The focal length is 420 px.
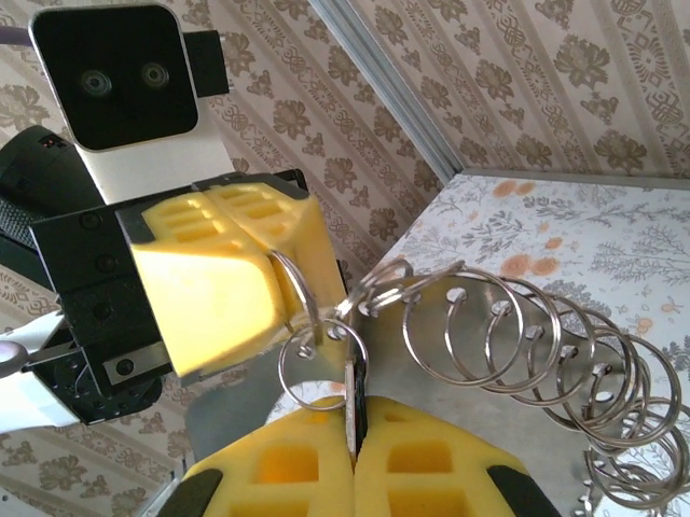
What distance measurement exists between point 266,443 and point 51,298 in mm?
725

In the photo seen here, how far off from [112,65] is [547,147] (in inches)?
25.23

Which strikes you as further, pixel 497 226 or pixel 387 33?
pixel 387 33

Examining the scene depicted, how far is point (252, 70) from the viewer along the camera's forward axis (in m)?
0.689

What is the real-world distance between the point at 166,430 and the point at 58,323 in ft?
1.898

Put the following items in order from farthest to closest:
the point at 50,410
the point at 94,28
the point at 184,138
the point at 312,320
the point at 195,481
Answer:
1. the point at 50,410
2. the point at 184,138
3. the point at 94,28
4. the point at 312,320
5. the point at 195,481

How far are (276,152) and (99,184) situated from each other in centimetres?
61.5

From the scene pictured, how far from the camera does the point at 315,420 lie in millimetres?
80

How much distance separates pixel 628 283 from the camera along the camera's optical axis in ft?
1.447

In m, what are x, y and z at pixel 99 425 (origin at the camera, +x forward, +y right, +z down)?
(0.713, -0.425, 0.288)

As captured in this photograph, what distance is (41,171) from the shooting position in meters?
0.196

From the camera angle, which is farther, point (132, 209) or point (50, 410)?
point (50, 410)

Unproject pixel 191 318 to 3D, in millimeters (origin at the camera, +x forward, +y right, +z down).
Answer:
(97, -36, 14)

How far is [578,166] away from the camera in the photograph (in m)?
0.623

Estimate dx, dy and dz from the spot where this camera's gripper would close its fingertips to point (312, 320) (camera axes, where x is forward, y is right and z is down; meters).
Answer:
(0.003, -0.009, -0.021)

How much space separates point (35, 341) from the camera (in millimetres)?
264

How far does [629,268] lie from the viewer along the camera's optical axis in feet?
1.481

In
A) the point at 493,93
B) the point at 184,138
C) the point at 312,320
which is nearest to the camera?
the point at 312,320

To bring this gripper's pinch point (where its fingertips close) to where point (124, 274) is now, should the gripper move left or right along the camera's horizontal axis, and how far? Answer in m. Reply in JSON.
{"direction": "left", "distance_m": 0.078}

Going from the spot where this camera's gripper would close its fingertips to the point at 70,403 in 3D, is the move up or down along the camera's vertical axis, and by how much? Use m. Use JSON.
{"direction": "down", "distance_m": 0.048}

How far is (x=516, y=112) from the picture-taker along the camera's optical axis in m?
0.626

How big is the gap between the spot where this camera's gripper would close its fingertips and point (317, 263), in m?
0.037

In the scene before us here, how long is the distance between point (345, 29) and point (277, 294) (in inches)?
29.21

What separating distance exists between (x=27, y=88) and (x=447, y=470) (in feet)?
2.411

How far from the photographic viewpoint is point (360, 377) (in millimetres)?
82

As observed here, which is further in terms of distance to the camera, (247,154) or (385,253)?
(385,253)

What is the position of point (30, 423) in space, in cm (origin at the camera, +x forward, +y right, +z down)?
(24.9, -19.0, 9.9)
